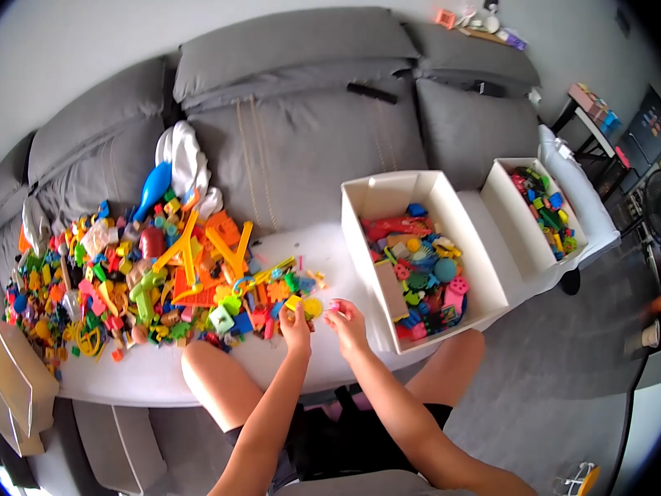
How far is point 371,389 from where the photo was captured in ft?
1.30

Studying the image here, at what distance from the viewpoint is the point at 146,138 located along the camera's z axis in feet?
1.78

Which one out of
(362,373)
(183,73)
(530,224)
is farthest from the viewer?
(530,224)

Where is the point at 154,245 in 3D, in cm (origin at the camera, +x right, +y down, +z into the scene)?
(-43.4, -0.6, 52.2)

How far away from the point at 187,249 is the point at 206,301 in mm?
141

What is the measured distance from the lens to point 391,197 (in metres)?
0.68

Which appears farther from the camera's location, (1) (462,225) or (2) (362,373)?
(1) (462,225)

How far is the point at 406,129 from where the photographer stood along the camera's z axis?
70.7 cm

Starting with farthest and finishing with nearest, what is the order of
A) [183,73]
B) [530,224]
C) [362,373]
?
[530,224] > [183,73] > [362,373]

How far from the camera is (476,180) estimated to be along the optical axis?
802 millimetres

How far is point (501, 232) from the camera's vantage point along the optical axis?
2.512ft

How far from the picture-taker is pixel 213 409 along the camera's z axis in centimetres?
43.4

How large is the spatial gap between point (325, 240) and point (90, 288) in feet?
2.48

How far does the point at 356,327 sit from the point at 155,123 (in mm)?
775

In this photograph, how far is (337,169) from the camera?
2.159 ft

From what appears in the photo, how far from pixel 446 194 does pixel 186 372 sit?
0.81 meters

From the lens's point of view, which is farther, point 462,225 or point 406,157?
point 406,157

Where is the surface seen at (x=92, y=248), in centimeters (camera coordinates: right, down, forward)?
(-70.4, -0.2, 50.5)

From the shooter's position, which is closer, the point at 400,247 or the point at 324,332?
the point at 324,332

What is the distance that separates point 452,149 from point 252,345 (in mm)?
881

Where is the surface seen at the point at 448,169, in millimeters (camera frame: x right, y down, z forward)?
(425, -276, 806)

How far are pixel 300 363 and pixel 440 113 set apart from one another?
883 mm

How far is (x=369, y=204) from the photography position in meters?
0.69
